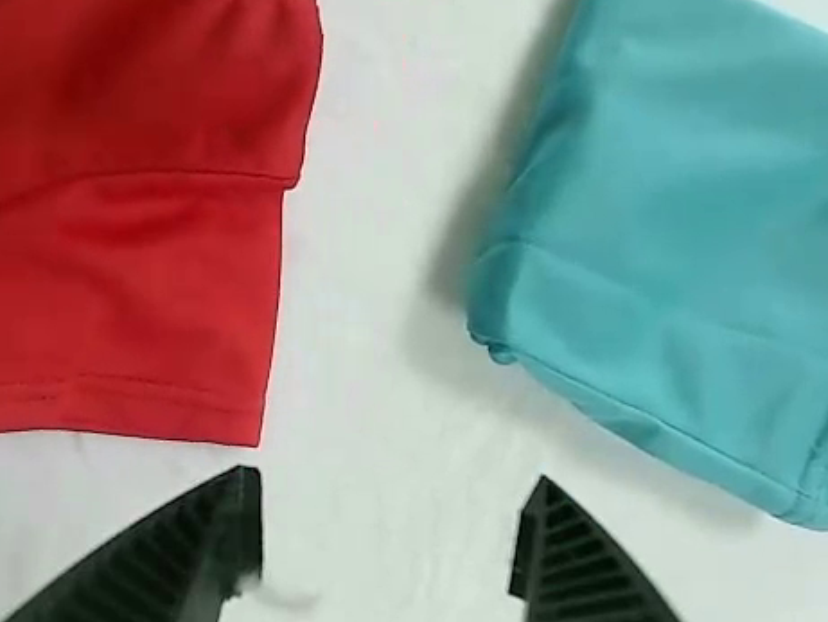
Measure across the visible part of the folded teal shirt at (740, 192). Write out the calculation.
True size ≈ 13.8 cm
Endpoints: (629, 442), (814, 28)
Apparent size = √((814 - 629)² + (442 - 28)²) = 453 px
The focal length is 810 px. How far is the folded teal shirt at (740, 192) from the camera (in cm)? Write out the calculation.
Distance = focal length · true size / apparent size = 810 · 13.8 / 453 = 24.7 cm
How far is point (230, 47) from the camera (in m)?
0.242
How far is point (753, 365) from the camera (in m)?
0.253
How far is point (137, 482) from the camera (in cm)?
26.3
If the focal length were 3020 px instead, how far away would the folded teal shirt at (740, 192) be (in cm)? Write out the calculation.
Distance = focal length · true size / apparent size = 3020 · 13.8 / 453 = 92.0 cm
